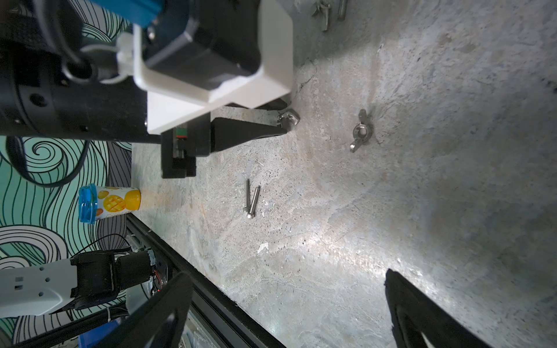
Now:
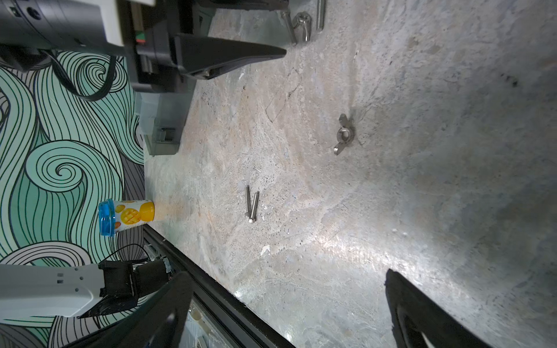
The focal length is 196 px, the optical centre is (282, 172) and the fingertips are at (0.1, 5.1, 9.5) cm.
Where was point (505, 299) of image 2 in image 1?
[527, 313]
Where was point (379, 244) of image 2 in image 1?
[391, 249]
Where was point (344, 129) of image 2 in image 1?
[362, 126]
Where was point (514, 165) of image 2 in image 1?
[549, 175]
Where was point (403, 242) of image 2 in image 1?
[419, 248]
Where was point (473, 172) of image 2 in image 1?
[502, 179]
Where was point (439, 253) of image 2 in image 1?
[458, 261]
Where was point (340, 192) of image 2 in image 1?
[351, 192]
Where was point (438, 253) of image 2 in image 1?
[456, 261]
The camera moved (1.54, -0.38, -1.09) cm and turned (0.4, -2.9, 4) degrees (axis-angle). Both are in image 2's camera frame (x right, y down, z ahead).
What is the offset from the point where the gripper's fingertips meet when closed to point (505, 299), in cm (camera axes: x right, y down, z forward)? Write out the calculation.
Same point in image 1: (527, 313)
Lens distortion: small
Without the rotation = (527, 313) rotated by (-0.4, 2.9, -4) degrees = (566, 306)
Shift in x = 566 − 505 = 61 px
Pixels from centre = 566 − 282 = 284 px
Depth = (focal length × move right − pixels from centre × move ahead) ÷ shift = (196 × 1.54 − 284 × (-1.09)) ÷ 61 = (301.84 − (-309.56)) ÷ 61 = 611.4 ÷ 61 = 10.0 cm
Right of the camera ≈ 11.4 cm
Down from the camera ≈ 6.1 cm
From the fingertips = (right, down, depth) − fingertips = (11.4, 6.1, 10.0) − (0.1, 5.1, 9.5) = (11.3, 1.0, 0.5) cm
Would the fingertips close on that exact spot? no
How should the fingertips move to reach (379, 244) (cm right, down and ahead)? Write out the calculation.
Same point in image 1: (391, 249)
Lens distortion: small
Without the rotation = (391, 249) rotated by (-0.4, 2.9, -4) degrees = (410, 245)
Shift in x = 410 − 379 = 31 px
Pixels from centre = 410 − 282 = 128 px
Depth = (focal length × move right − pixels from centre × move ahead) ÷ shift = (196 × 1.54 − 128 × (-1.09)) ÷ 31 = (301.84 − (-139.52)) ÷ 31 = 441.36 ÷ 31 = 14.2 cm
Right of the camera ≈ 7.0 cm
Down from the camera ≈ 5.0 cm
From the fingertips = (right, down, depth) − fingertips = (7.0, 5.0, 14.2) − (0.1, 5.1, 9.5) = (6.9, -0.1, 4.7) cm
Would the fingertips close on that exact spot? no
